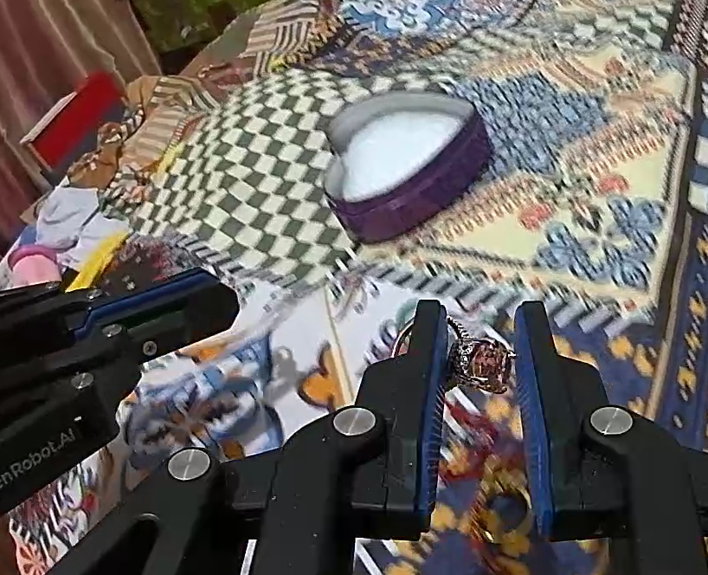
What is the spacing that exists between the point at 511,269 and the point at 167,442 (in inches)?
6.62

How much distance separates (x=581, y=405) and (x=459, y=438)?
4.15 inches

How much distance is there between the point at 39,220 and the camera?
91.5 centimetres

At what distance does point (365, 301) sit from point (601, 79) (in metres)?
0.225

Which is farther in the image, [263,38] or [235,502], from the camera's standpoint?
[263,38]

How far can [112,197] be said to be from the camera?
848 millimetres

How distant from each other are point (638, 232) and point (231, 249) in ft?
0.812

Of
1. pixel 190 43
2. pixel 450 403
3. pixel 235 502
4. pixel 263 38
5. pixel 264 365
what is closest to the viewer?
pixel 235 502

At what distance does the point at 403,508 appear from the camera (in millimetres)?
70

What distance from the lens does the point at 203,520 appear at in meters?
0.066

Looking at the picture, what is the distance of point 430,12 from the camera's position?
1.724ft

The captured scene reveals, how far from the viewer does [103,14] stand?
159.4 cm

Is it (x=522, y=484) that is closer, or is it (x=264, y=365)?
(x=522, y=484)

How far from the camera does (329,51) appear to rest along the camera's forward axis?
50.6cm

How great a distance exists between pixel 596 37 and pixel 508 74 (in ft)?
0.280

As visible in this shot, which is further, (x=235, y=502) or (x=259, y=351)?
(x=259, y=351)

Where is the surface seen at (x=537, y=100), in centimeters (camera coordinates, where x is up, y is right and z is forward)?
(11.9, 11.6, 31.4)

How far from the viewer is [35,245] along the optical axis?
2.580 ft

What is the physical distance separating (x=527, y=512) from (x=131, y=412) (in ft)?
0.613

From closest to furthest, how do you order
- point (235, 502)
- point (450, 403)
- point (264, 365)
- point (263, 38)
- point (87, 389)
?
point (235, 502)
point (87, 389)
point (450, 403)
point (264, 365)
point (263, 38)

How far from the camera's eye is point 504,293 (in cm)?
21.6

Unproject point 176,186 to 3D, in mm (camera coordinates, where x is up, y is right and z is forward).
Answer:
(78, -153, 431)

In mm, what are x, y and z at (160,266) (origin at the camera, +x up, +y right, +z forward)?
(10, -132, 347)
